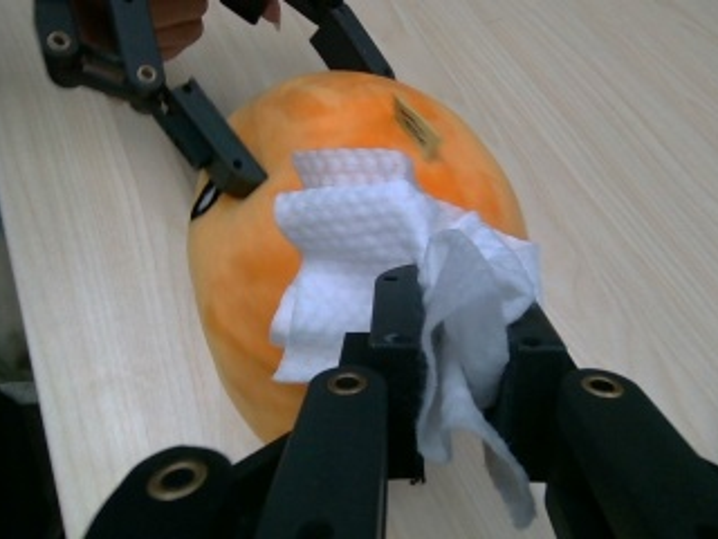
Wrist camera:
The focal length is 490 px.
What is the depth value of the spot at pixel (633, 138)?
~30.4 cm
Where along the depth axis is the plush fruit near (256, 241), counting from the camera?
~12.8 cm
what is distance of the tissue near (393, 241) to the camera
~10.4 cm
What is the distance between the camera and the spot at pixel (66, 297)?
~22.5 cm
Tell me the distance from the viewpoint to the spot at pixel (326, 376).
~7.1 cm
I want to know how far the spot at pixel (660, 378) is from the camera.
~22.2 cm
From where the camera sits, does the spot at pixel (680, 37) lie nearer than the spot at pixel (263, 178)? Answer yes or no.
no
